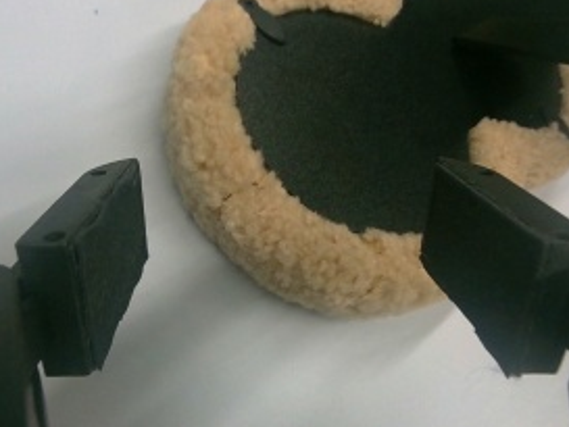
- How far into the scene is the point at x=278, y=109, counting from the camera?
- Its depth is about 143 mm.
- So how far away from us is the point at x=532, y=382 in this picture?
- The point at x=532, y=382 sits about 176 mm away.
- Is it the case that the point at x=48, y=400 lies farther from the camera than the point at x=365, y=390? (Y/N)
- N.
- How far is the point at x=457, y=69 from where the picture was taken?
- Close to 187 mm.
